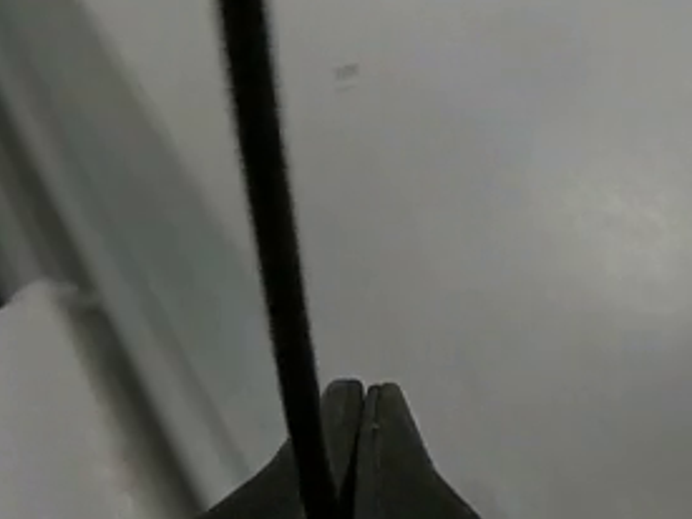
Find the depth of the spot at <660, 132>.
0.191 meters
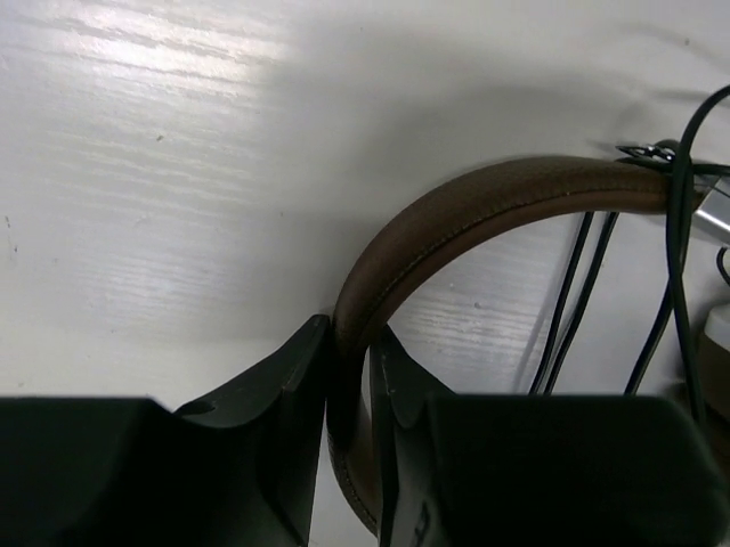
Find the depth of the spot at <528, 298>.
0.156 meters
